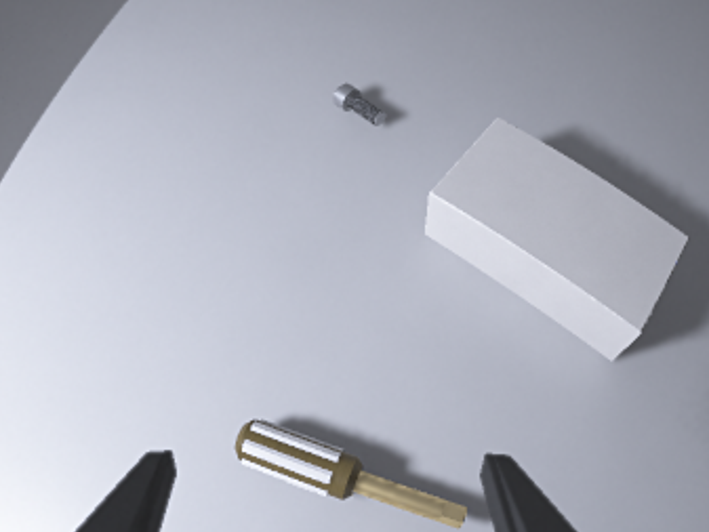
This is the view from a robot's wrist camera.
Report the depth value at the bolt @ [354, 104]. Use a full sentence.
Relative to the camera, the bolt @ [354, 104] sits at a depth of 12.9 in.
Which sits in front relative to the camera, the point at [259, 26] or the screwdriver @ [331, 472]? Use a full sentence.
In the comparison between the point at [259, 26] and the screwdriver @ [331, 472], the closer to the camera is the screwdriver @ [331, 472].
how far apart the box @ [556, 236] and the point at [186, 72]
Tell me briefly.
Straight-line distance, the box @ [556, 236] to the point at [186, 72]: 10.6 in.
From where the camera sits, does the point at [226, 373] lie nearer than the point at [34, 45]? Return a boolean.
true
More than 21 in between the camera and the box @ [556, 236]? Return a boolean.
false
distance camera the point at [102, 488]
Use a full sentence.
The camera sees the point at [102, 488] at a depth of 9.4 in.
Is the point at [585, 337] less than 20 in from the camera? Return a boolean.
true
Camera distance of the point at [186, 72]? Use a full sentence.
Looking through the camera, the point at [186, 72] is about 14.6 in away.
